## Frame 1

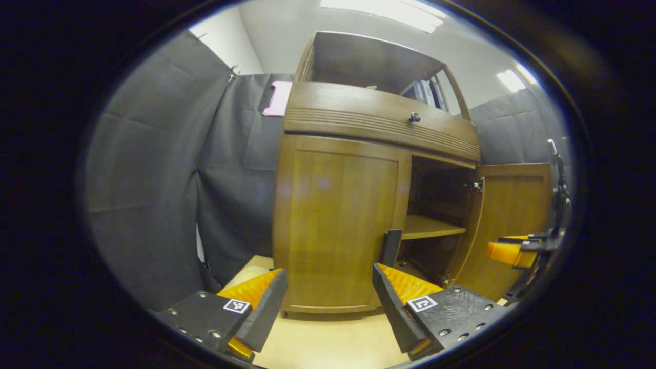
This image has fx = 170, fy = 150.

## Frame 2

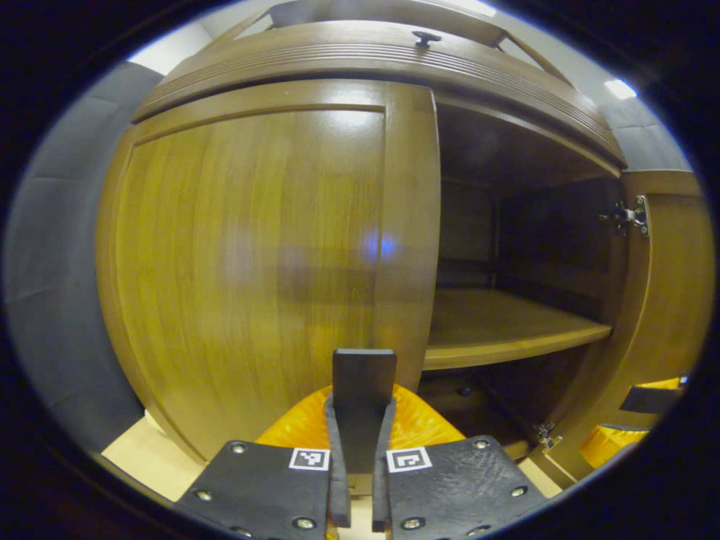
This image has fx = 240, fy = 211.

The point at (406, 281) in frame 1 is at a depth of nine centimetres.
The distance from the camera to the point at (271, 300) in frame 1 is eight centimetres.
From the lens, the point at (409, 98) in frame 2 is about nine centimetres away.
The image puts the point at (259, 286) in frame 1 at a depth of nine centimetres.
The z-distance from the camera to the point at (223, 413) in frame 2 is twelve centimetres.
